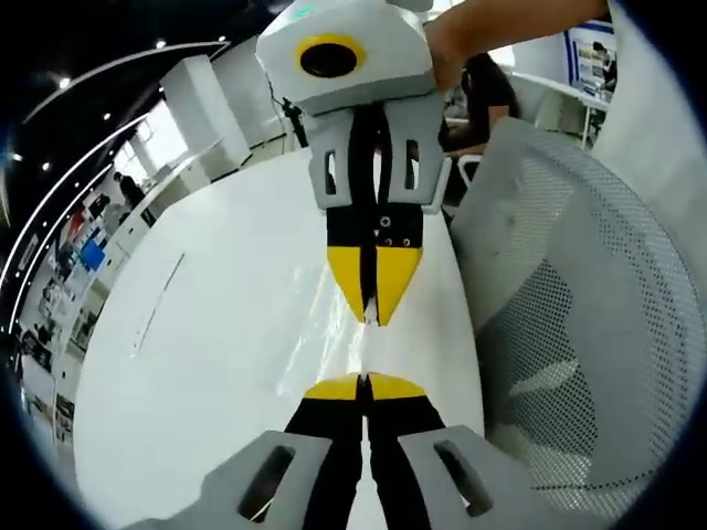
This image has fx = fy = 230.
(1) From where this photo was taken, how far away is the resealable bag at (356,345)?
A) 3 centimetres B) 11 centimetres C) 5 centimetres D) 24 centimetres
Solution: D
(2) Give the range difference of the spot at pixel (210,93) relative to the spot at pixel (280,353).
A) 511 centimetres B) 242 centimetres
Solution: B
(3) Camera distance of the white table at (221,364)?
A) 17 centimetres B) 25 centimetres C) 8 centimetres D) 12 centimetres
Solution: B
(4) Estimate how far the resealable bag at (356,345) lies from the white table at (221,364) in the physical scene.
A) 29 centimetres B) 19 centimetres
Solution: B
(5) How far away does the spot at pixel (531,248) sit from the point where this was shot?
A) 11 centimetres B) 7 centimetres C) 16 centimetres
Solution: C
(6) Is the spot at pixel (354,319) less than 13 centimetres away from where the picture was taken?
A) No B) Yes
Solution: A
